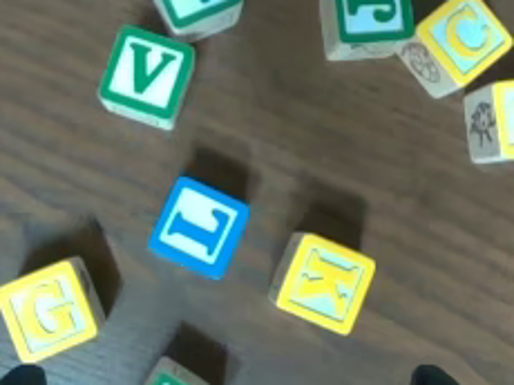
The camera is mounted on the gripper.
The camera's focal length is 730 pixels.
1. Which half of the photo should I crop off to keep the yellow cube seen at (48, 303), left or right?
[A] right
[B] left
A
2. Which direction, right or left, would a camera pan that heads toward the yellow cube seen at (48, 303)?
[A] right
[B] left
B
